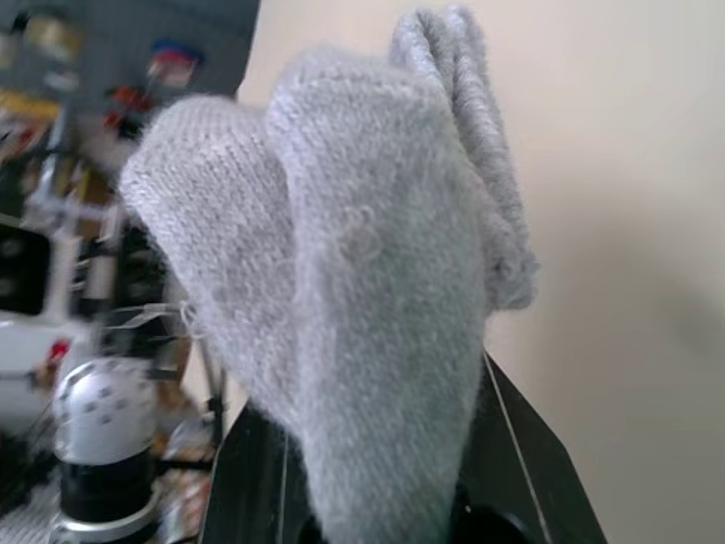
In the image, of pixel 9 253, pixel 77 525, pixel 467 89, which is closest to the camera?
pixel 467 89

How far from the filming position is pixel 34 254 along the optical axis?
0.826 ft

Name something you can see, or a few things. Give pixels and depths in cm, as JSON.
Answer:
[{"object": "grey knit", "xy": [355, 296], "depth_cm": 5.7}]

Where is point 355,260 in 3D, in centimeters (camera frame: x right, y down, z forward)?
(-0.1, -0.1, 5.6)

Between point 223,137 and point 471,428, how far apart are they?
0.044m

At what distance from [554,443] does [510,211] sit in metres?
0.030

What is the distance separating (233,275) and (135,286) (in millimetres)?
245

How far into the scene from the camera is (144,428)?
0.343 m

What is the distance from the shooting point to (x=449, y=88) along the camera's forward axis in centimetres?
8.2

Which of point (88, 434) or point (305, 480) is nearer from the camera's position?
point (305, 480)

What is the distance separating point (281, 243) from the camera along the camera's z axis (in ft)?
0.203

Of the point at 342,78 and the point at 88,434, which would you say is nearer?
the point at 342,78

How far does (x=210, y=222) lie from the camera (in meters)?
0.063

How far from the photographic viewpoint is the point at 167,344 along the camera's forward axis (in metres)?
0.325

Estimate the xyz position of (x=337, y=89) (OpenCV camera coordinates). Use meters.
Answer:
(-0.003, -0.019, 0.061)

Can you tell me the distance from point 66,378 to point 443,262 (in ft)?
1.063

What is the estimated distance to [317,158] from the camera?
0.059 m

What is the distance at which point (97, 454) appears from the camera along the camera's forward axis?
33.5 centimetres
